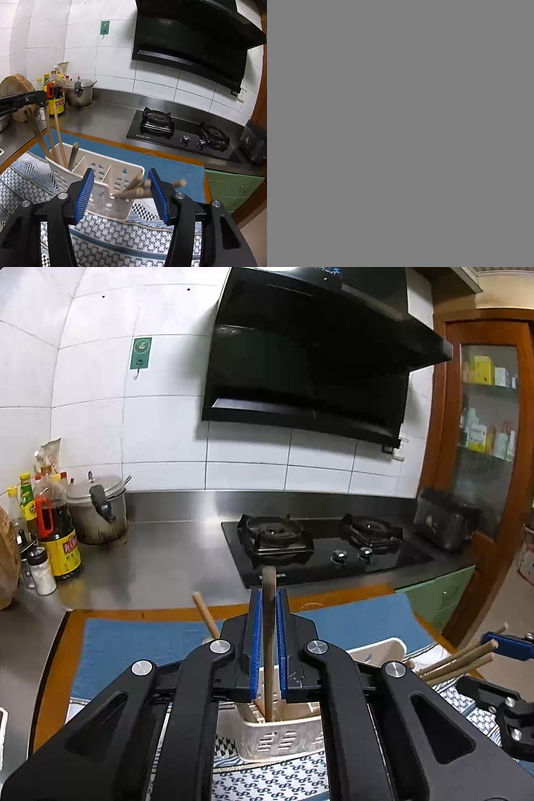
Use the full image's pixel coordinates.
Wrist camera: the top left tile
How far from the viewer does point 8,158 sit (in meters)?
0.34

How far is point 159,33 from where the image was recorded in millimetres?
679

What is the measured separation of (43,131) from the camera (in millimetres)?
568

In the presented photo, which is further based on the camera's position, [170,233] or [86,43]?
[86,43]

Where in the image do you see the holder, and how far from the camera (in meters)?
[120,174], 0.258 meters

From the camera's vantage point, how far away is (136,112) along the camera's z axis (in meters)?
0.96

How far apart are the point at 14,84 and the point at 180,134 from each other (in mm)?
1050

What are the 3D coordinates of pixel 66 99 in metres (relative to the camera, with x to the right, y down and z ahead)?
(-0.510, -0.271, 0.879)

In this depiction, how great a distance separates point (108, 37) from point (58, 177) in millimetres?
1019

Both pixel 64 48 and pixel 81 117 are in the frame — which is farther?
pixel 64 48

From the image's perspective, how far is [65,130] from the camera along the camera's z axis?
597mm

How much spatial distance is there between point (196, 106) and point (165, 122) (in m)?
0.42

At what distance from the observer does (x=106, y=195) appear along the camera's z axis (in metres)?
0.21

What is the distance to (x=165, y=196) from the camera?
8.2cm

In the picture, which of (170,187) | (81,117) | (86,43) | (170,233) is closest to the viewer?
(170,187)

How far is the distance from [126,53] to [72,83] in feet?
1.52

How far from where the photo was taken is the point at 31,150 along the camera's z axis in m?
0.40

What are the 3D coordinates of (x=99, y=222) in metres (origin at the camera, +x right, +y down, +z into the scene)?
(-0.075, 0.210, 0.249)
